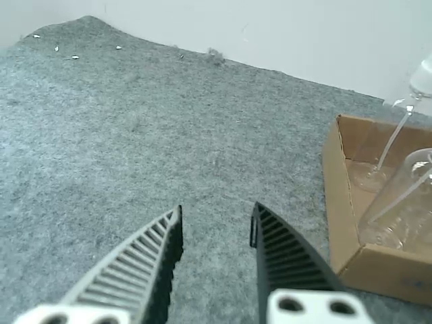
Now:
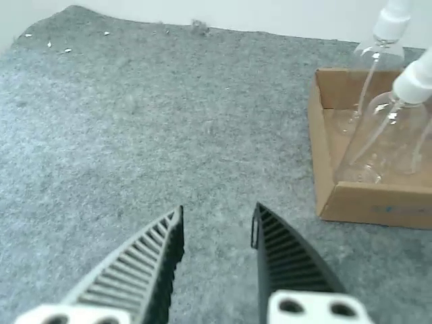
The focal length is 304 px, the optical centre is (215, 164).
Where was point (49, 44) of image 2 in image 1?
[56, 49]
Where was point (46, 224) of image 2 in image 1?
[9, 241]
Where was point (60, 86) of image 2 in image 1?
[59, 90]
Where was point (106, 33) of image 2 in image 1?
[118, 47]
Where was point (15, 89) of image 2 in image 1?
[10, 86]
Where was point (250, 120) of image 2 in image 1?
[259, 157]
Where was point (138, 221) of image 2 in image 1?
hidden
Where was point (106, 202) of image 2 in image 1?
[86, 225]
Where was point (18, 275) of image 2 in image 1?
out of view
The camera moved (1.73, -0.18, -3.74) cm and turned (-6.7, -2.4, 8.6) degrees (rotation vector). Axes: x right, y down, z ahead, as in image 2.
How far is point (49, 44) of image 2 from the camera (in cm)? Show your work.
Match in image 1: (56, 49)
Lens distortion: small
With the camera's turn undone = (56, 49) rotated by (6.7, 2.4, -8.6) degrees = (46, 35)
Shift in y = 35 − 44 = -9 px, too small to triangulate
Depth ≈ 50.6 cm
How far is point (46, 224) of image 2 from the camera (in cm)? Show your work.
Match in image 1: (9, 241)
Lens distortion: small
With the camera's turn undone = (9, 241) rotated by (6.7, 2.4, -8.6) degrees = (43, 230)
Shift in y = 230 − 224 = 6 px, too small to triangulate
Depth ≈ 30.3 cm
